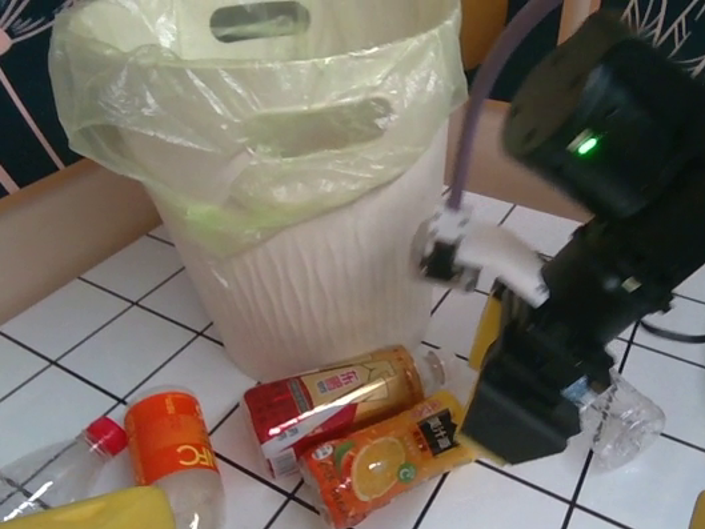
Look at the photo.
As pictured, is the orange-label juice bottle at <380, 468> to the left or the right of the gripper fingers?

Left.

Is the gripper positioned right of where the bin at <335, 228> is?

Yep.

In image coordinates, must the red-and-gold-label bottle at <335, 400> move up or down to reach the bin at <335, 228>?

Up.

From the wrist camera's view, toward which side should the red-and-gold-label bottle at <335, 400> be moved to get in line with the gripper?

Right.

